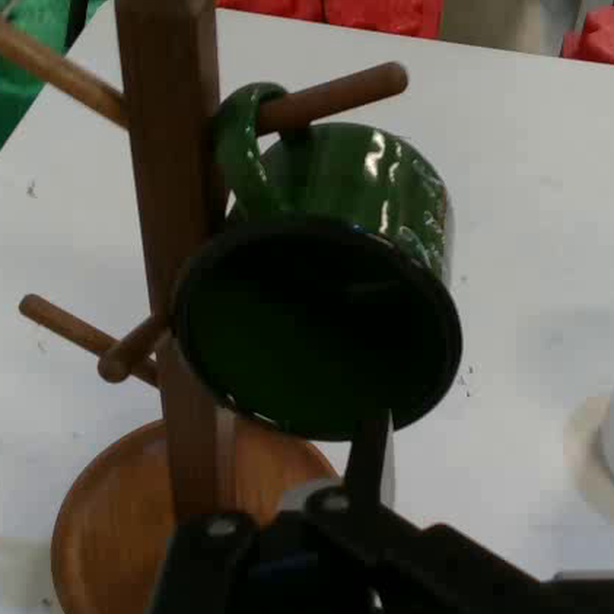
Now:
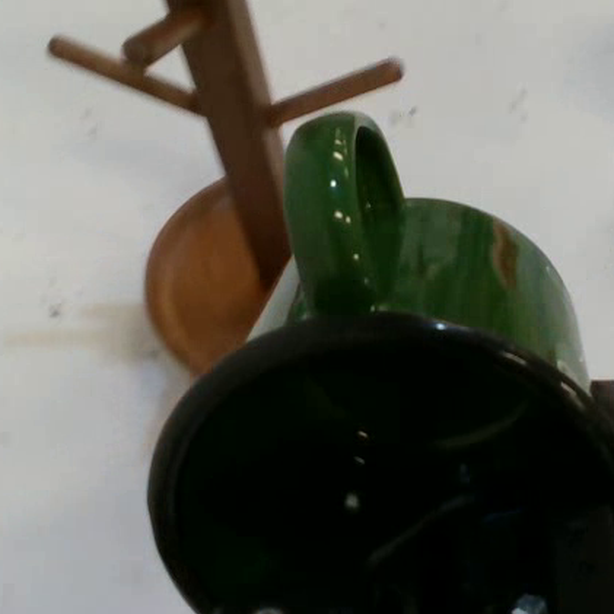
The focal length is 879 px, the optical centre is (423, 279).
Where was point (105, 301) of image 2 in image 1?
[10, 533]
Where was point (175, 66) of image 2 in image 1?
[138, 288]
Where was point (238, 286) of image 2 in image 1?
[153, 541]
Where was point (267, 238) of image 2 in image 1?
[194, 505]
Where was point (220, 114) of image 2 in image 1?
[175, 393]
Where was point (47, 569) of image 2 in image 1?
out of view
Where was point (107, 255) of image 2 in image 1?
[23, 481]
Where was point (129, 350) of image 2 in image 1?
[22, 594]
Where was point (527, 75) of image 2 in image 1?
[476, 351]
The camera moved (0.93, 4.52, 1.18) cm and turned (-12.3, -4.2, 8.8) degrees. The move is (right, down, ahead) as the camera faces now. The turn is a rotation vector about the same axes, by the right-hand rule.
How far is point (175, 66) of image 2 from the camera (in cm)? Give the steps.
In image 1: (138, 288)
Lens distortion: small
Corrected for the turn = (138, 288) rotated by (12.3, 4.2, -8.8) degrees = (194, 138)
Shift in y = 138 - 66 = 72 px
Pixels from centre = 138 - 279 = -141 px
Depth = (focal length × move down - pixels from centre × move ahead) / shift = (879 × 4.52 - (-141) × 1.18) / 72 = (3973.08 - (-166.38)) / 72 = 4139.46 / 72 = 57.5 cm
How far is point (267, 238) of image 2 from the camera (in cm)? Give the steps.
In image 1: (194, 505)
Lens distortion: small
Corrected for the turn = (194, 505) rotated by (12.3, 4.2, -8.8) degrees = (289, 336)
Shift in y = 336 - 238 = 98 px
Pixels from centre = 336 - 279 = 57 px
Depth = (focal length × move down - pixels from centre × move ahead) / shift = (879 × 4.52 - 57 × 1.18) / 98 = (3973.08 - 67.26) / 98 = 3905.82 / 98 = 39.9 cm
